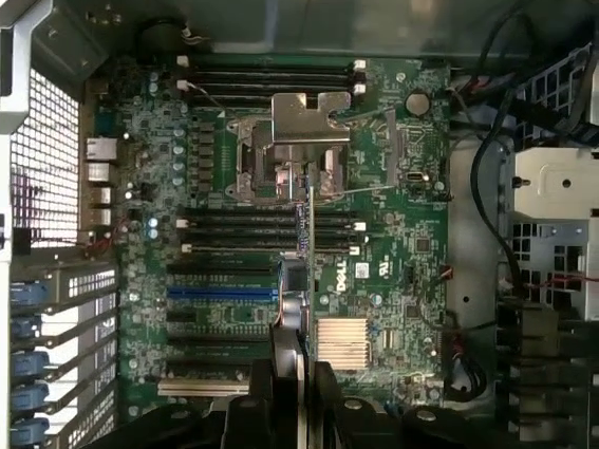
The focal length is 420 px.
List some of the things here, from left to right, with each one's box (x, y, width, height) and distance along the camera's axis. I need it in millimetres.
green motherboard: [95, 55, 355, 365]; 357 mm
black cable: [133, 16, 55, 40]; 316 mm
black cable: [444, 353, 44, 50]; 356 mm
black cable: [449, 119, 41, 20]; 364 mm
black cable: [470, 89, 54, 207]; 313 mm

